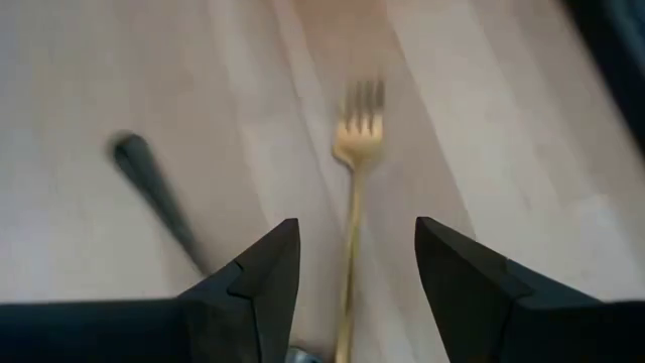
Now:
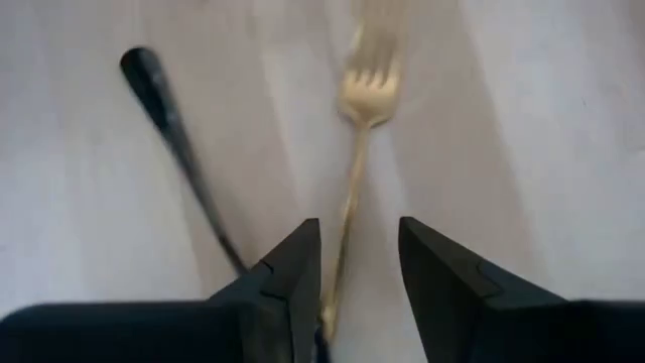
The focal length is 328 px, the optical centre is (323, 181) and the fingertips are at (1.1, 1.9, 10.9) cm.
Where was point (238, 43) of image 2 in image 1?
[219, 123]
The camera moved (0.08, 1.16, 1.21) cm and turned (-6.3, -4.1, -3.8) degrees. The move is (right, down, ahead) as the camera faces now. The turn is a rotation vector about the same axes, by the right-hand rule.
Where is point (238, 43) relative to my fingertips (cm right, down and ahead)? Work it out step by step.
In image 1: (219, 123)
Lens distortion: small
Corrected for the turn = (219, 123) rotated by (6.3, 4.1, 3.8) degrees = (247, 80)
Shift in y = 80 - 43 = 37 px
Pixels from centre = 80 - 181 = -101 px
Depth = (focal length × move down - pixels from centre × move ahead) / shift = (328 × 1.16 - (-101) × 1.21) / 37 = (380.48 - (-122.21)) / 37 = 502.69 / 37 = 13.6 cm
Right of the camera = (x - centre x) × depth / focal length = (238 - 323) × 13.6 / 328 = -3.5 cm
Down from the camera = (y - centre y) × depth / focal length = (43 - 181) × 13.6 / 328 = -5.7 cm
Offset = (right, down, depth) - fingertips = (-3.5, -5.7, 13.6) - (1.1, 1.9, 10.9) = (-4.6, -7.6, 2.7) cm
Between the fingers? no
